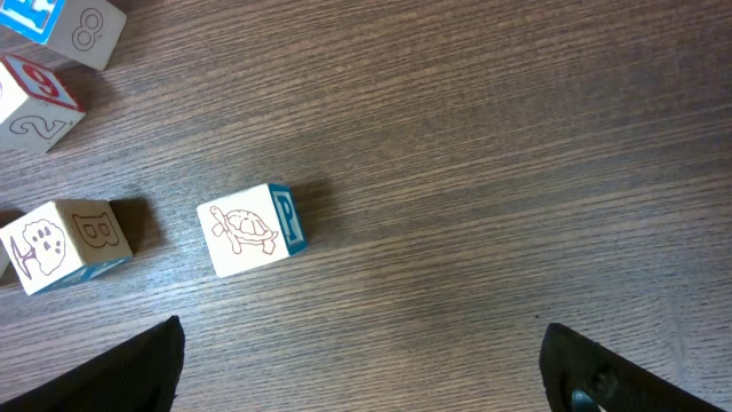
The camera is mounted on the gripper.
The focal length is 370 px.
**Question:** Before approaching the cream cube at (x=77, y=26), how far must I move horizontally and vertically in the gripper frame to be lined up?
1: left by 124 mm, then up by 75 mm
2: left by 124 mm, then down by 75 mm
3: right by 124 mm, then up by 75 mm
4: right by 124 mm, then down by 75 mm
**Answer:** 1

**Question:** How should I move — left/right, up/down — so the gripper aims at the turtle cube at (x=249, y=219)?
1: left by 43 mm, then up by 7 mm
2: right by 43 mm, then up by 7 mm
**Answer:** 1

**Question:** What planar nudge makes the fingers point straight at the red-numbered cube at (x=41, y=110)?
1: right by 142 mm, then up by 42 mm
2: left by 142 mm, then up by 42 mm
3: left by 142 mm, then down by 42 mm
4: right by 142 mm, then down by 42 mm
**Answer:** 2

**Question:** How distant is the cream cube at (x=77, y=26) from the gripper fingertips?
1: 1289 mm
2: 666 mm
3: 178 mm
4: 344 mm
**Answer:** 3

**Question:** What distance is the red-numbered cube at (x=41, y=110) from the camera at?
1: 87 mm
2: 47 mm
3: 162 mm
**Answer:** 3

